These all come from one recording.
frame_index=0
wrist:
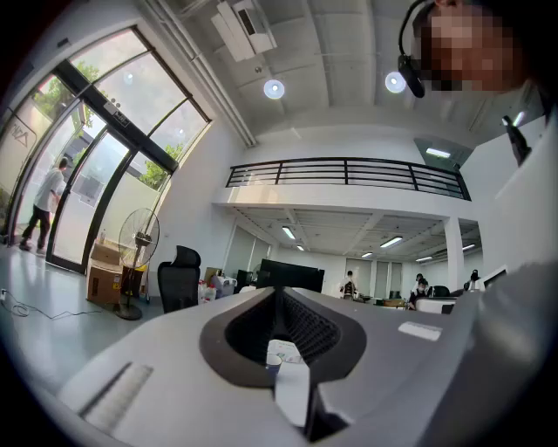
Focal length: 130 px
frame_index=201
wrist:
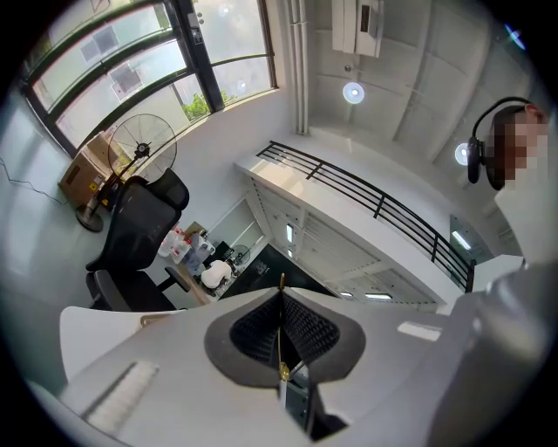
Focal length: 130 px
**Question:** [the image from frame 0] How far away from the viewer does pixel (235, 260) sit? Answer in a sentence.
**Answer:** That's 4.24 m.

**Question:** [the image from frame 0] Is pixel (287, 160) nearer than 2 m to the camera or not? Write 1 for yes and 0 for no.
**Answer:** 0

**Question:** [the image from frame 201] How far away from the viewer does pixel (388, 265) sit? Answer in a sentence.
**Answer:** It's roughly 1.90 m from the lens.

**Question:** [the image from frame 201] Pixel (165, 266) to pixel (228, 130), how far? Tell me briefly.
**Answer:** Roughly 2.84 m in a straight line.

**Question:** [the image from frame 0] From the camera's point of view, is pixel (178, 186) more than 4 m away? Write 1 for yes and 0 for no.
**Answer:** 0

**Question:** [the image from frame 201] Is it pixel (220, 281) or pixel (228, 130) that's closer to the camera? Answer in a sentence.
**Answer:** Pixel (228, 130) sits closer.

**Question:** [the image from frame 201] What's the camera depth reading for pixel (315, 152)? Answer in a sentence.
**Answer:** The depth is 3.13 m.

